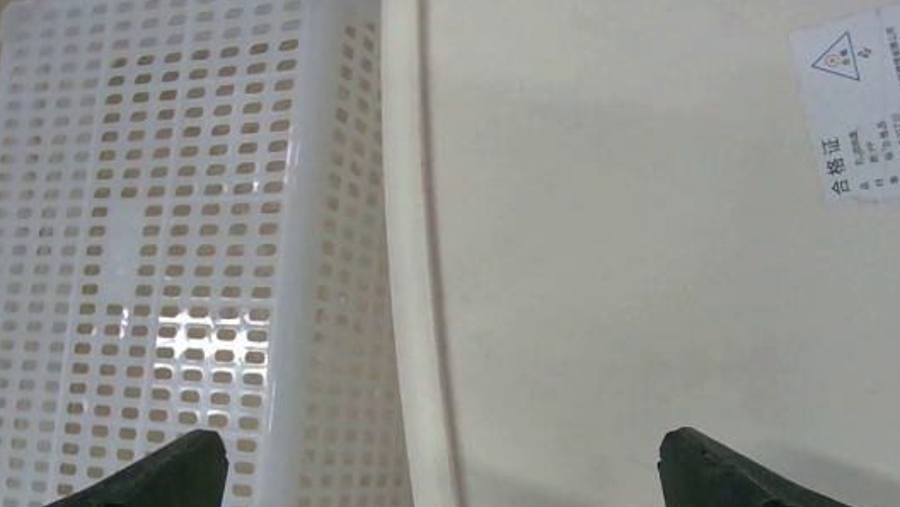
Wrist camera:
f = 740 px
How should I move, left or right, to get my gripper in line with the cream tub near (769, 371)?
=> right
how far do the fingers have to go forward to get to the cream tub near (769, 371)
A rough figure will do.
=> 3 centimetres
